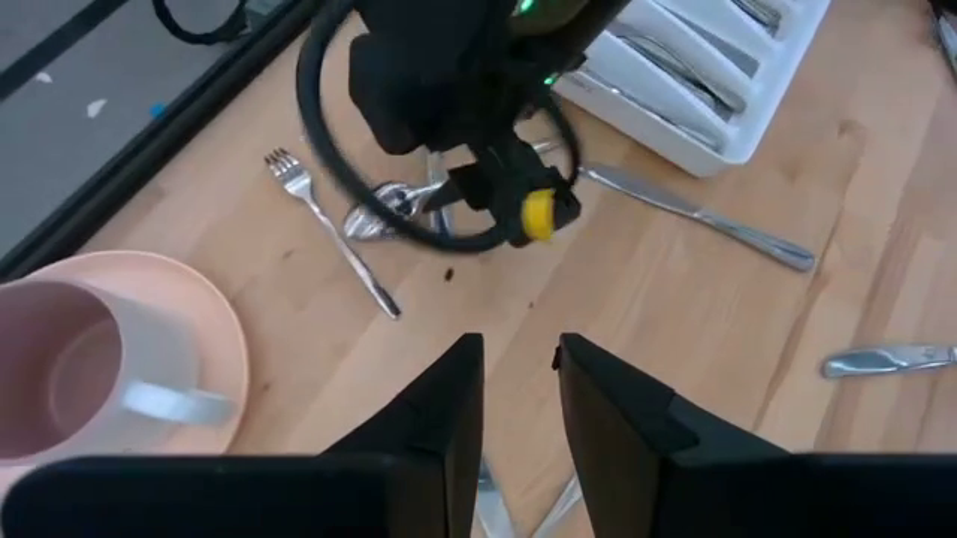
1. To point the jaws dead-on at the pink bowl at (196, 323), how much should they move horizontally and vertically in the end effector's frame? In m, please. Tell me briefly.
Move 0.209 m left and 0.091 m down.
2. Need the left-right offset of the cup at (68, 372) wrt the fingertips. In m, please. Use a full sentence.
Taken left-right from the claw, the cup at (68, 372) is located 0.277 m left.
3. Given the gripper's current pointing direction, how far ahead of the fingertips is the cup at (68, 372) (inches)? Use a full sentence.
Counting only the direction the gripper points, the cup at (68, 372) is ahead of the jaw tips by 6.7 in.
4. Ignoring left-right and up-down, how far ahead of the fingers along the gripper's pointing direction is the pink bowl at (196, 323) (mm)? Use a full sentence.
The forward distance from the fingertips along the gripper's axis to the pink bowl at (196, 323) is 205 mm.
